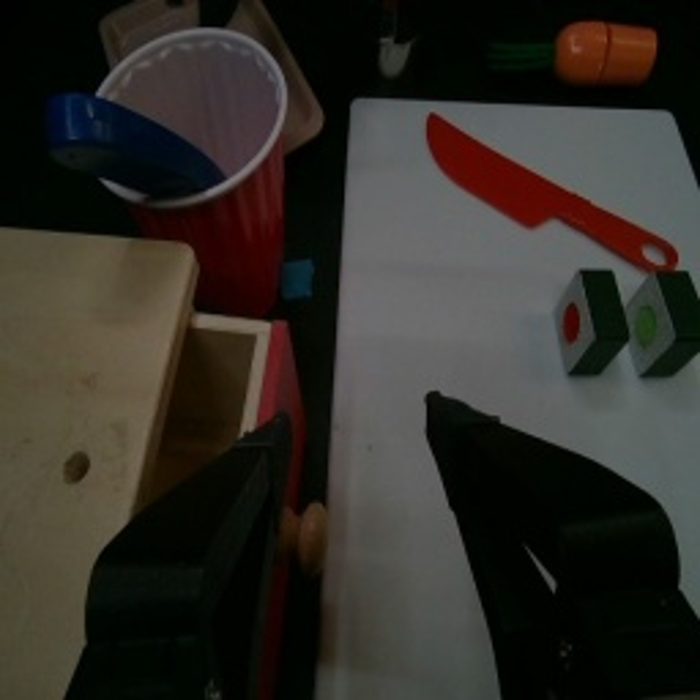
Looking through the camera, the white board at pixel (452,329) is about 25 cm away.
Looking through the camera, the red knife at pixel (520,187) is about 28 cm away.
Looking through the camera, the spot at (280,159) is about 20 cm away.
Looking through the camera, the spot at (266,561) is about 11 cm away.
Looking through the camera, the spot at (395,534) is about 21 cm away.
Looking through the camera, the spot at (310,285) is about 26 cm away.
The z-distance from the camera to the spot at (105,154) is 13 cm.
